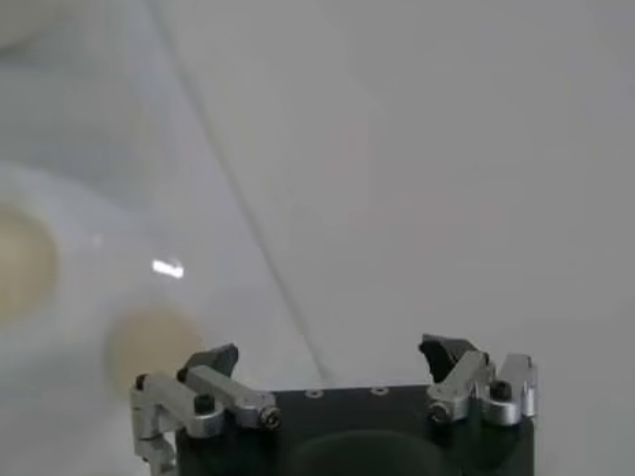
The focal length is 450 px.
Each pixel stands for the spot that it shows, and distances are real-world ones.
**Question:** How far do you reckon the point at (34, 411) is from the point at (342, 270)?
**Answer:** Around 0.360 metres.

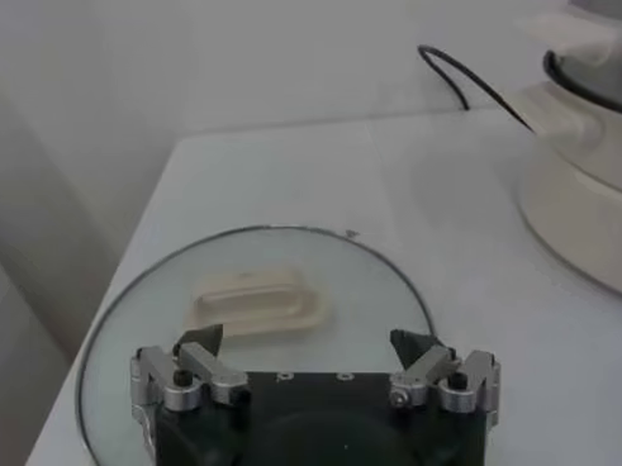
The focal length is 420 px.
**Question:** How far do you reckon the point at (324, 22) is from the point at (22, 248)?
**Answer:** Around 0.647 metres.

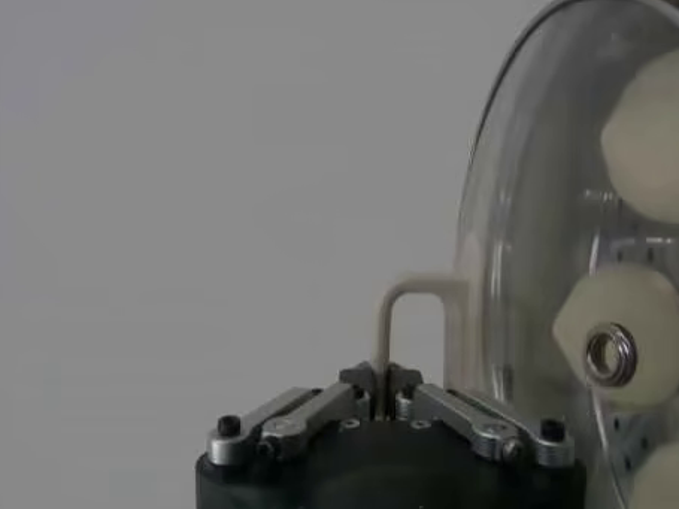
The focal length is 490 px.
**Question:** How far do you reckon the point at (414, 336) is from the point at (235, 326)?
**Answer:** Around 0.176 metres.

